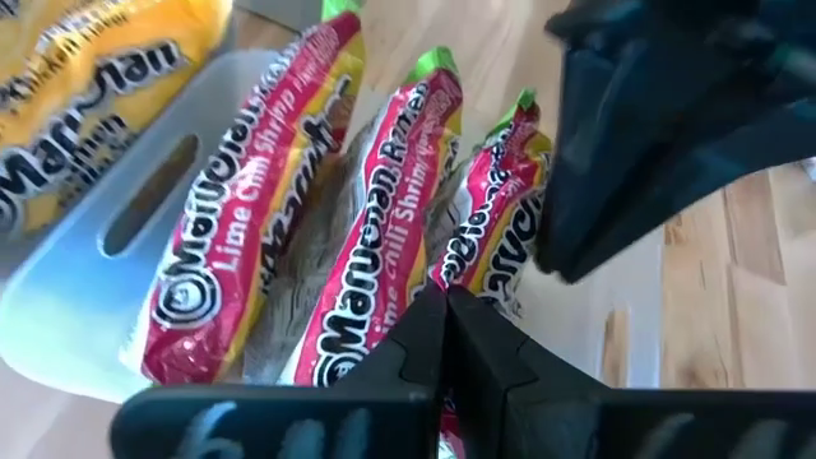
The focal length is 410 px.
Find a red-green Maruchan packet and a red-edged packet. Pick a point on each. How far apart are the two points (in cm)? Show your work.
Red-green Maruchan packet: at (378, 274), depth: about 10.5 cm
Red-edged packet: at (497, 203), depth: about 12.3 cm
Offset across the image: about 3.9 cm
Depth offset = 12.3 - 10.5 = 1.8 cm
Straight-line distance = sqrt(offset across the image^2 + depth offset^2) = sqrt(3.9^2 + 1.8^2) = 4.3 cm
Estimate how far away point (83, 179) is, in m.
0.137
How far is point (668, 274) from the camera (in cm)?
26.0
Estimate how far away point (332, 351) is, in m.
0.096
